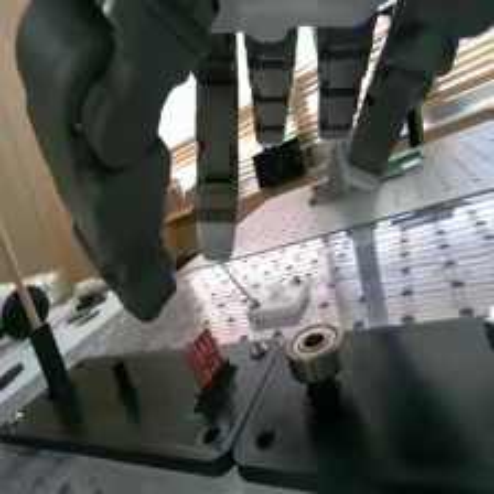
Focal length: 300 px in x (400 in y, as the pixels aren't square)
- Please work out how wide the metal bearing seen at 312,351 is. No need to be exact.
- Roughly 2 centimetres.
